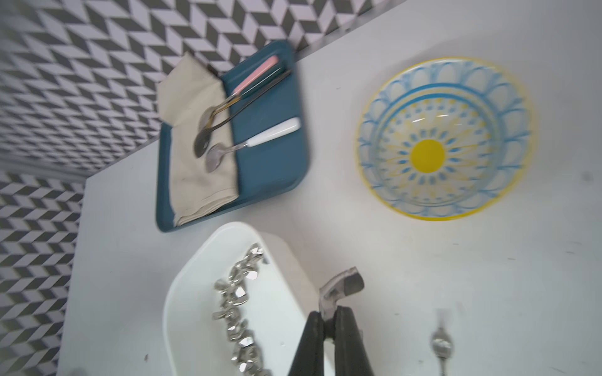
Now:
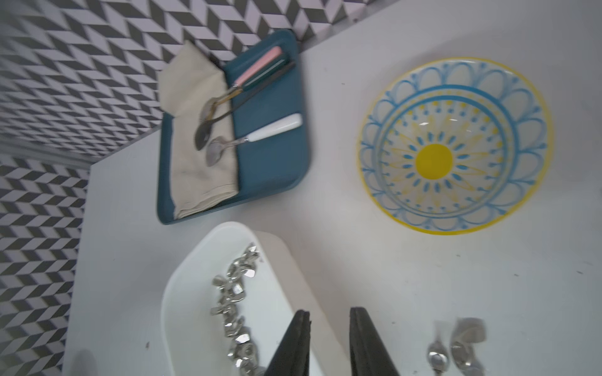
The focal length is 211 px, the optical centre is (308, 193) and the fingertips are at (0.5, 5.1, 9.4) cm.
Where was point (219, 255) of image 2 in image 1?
[221, 259]
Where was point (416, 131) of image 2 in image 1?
[409, 128]
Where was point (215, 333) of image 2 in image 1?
[218, 338]
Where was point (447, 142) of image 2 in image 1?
[439, 137]
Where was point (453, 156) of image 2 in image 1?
[445, 150]
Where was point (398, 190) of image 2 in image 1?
[396, 185]
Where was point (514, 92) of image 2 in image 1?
[498, 87]
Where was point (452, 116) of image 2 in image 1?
[442, 112]
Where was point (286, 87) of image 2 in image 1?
[283, 93]
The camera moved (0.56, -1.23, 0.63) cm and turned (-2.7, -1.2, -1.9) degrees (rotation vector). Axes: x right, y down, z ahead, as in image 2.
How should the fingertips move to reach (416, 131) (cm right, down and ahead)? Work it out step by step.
Match in image 1: (409, 128)
Lens distortion: small
With the camera's turn undone = (409, 128) rotated by (2.7, 1.2, 1.9) degrees = (418, 120)
Parallax in y = 120 - 131 = -11 px
Pixels from centre = 120 - 193 = -73 px
Depth = (focal length × move down - pixels from centre × move ahead) / parallax = (211 × (-1.23) - (-73) × 0.63) / (-11) = (-259.53 - (-45.99)) / (-11) = -213.54 / (-11) = 19.4 cm
Right of the camera ≈ 9.8 cm
Down from the camera ≈ -5.4 cm
Offset = (right, down, depth) - fingertips = (9.8, -5.4, 19.4) - (0.5, 5.1, 9.4) = (9.3, -10.5, 10.0) cm
Between the fingers? no
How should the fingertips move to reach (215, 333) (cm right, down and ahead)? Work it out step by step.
Match in image 1: (218, 338)
Lens distortion: small
With the camera's turn undone = (218, 338) rotated by (2.7, 1.2, 1.9) degrees = (221, 320)
Parallax in y = 320 - 333 = -13 px
Pixels from centre = 320 - 193 = 127 px
Depth = (focal length × move down - pixels from centre × move ahead) / parallax = (211 × (-1.23) - 127 × 0.63) / (-13) = (-259.53 - 80.01) / (-13) = -339.54 / (-13) = 26.1 cm
Right of the camera ≈ -11.6 cm
Down from the camera ≈ 16.2 cm
Offset = (right, down, depth) - fingertips = (-11.6, 16.2, 26.1) - (0.5, 5.1, 9.4) = (-12.1, 11.1, 16.7) cm
Between the fingers? no
